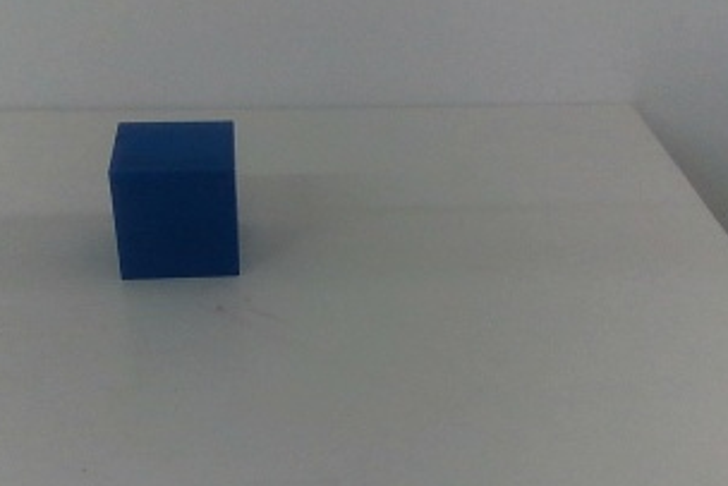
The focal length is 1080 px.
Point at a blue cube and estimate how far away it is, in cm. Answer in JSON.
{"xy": [171, 199], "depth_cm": 44.9}
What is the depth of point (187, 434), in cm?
38.1
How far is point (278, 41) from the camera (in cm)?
63.1
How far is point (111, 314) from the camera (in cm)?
44.8
